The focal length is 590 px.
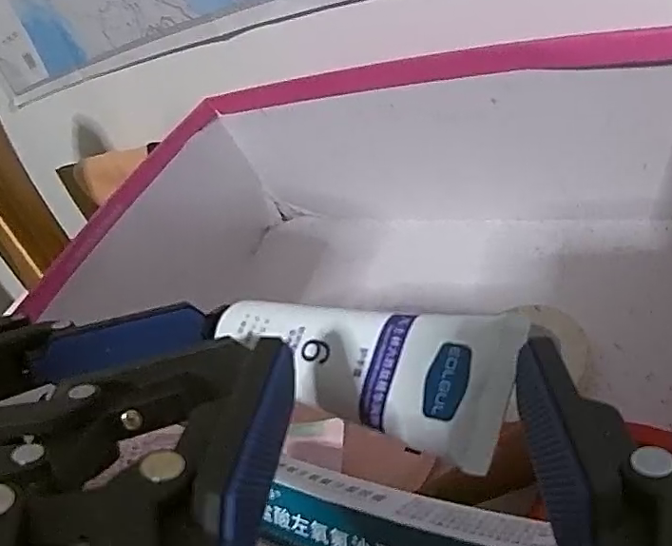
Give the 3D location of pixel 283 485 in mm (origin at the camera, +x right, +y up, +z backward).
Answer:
(-17, -67, -175)

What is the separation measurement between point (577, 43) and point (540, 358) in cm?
16.2

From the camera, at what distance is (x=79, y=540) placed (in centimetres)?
7.1

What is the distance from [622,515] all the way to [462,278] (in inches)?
9.18

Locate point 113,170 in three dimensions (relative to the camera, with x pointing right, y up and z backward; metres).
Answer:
(-0.219, 0.095, -0.539)

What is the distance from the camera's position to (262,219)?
0.401 meters

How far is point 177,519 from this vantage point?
76 mm

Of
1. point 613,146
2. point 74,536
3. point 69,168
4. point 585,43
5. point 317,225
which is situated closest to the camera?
point 74,536

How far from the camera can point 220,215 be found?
371 mm

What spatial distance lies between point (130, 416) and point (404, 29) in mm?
266

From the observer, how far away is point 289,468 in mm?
185

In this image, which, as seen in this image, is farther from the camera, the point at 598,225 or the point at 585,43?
the point at 598,225

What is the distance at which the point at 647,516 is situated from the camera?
0.218 ft

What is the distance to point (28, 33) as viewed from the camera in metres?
0.543

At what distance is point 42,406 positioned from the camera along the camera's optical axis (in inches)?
4.62

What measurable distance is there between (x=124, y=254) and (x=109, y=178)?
26.3cm

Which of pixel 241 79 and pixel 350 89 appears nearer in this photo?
pixel 350 89
